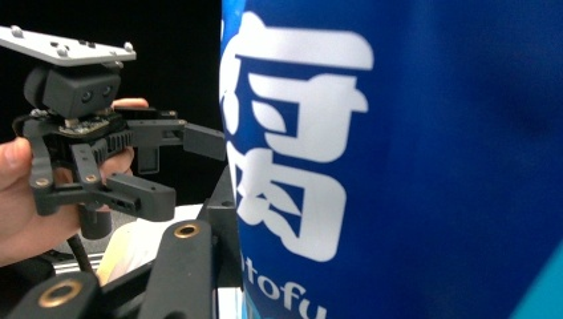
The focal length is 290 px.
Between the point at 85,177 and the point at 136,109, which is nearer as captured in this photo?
the point at 85,177

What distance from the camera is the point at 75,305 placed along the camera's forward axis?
0.054 meters

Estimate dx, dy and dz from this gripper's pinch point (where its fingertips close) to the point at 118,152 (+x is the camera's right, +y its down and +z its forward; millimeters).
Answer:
(-130, -14, 103)

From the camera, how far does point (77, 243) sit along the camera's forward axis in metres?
0.315

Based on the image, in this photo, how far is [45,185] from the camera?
0.153m

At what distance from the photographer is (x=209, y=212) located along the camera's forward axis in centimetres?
8.1

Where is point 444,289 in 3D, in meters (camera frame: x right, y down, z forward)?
(0.030, 0.023, 0.052)

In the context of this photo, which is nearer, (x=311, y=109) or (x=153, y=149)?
(x=311, y=109)

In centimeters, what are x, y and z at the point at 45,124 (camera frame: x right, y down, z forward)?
(-15.7, -2.4, 19.1)

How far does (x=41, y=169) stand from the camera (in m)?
0.161

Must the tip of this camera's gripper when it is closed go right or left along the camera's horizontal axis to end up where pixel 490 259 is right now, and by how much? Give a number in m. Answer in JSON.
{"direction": "right", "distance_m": 0.026}

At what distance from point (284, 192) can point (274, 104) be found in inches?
0.69

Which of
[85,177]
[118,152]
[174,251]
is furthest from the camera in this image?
[118,152]

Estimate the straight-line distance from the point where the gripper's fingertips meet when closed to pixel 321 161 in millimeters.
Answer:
60

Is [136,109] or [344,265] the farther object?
[136,109]

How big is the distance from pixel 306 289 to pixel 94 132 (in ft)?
0.649

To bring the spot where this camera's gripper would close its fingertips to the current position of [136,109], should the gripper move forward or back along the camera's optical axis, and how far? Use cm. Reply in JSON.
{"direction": "forward", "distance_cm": 13.2}

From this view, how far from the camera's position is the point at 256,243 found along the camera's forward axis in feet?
0.216

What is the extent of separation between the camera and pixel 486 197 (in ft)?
0.149

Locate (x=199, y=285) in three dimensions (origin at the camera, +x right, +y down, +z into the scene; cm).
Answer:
(-1.7, 2.6, 5.9)

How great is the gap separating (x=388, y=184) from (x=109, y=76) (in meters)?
0.218

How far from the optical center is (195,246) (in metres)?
0.070

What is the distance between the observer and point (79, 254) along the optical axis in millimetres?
318

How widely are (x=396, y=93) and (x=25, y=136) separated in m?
0.224

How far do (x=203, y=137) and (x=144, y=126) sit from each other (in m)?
0.047

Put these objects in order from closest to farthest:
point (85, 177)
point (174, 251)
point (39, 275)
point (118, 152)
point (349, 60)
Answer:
1. point (349, 60)
2. point (174, 251)
3. point (85, 177)
4. point (118, 152)
5. point (39, 275)

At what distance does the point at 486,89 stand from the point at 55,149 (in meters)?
0.226
